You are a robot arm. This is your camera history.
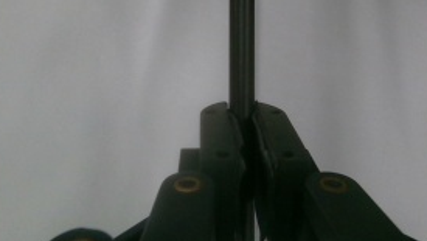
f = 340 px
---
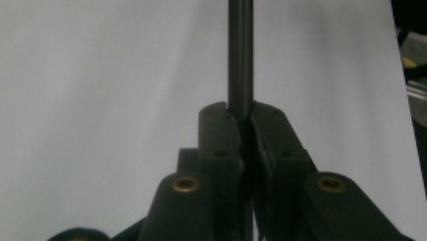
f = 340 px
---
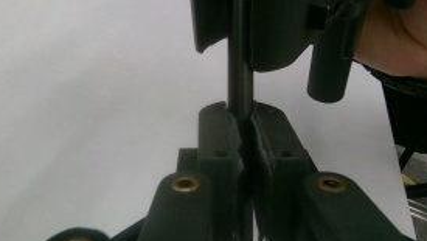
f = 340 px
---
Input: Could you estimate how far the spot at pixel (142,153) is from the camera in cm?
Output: 23.3 centimeters
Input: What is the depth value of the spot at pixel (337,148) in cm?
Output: 30.3 centimeters
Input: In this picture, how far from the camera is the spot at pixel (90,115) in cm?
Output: 24.5 centimeters
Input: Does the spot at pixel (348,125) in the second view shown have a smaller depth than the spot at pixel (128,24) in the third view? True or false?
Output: true
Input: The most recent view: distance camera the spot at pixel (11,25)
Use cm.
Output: 30.0 centimeters
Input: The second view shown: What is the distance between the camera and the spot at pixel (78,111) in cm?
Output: 19.0 centimeters
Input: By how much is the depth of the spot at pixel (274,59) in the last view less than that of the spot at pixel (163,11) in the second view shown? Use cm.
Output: 17.9 centimeters
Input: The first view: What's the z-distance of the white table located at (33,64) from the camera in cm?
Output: 16.7 centimeters
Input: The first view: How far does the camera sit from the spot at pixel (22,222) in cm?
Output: 14.1 centimeters
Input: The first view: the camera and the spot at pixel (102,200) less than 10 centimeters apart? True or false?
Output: false
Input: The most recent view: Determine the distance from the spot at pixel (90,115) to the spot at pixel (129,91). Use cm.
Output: 4.6 centimeters
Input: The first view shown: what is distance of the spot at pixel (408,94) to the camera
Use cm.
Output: 19.4 centimeters
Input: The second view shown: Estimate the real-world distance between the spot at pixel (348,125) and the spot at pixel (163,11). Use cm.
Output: 16.0 centimeters
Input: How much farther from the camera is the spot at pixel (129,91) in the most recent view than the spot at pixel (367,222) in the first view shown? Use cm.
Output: 22.0 centimeters
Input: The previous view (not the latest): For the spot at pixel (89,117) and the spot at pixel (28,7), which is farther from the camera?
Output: the spot at pixel (28,7)
